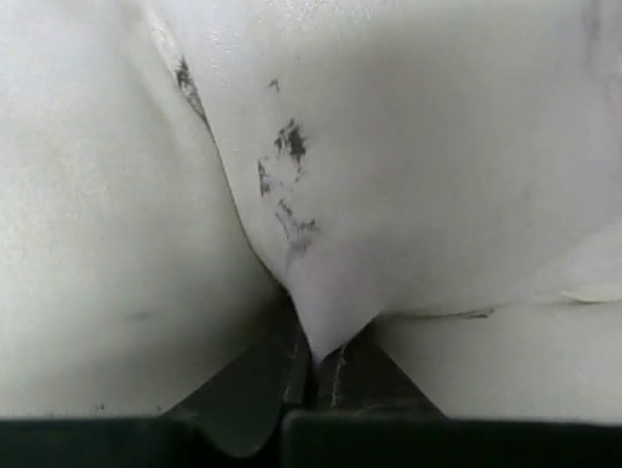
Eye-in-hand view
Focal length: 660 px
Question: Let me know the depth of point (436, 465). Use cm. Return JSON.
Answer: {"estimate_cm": 3}

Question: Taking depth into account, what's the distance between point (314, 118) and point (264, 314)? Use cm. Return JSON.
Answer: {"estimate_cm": 5}

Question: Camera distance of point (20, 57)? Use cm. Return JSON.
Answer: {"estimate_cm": 15}

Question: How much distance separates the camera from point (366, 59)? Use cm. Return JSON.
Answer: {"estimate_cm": 13}

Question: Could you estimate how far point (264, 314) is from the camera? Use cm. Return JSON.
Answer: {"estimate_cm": 15}

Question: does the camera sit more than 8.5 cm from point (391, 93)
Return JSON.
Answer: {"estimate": true}

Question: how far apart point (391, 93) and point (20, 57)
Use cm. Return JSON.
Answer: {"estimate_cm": 9}

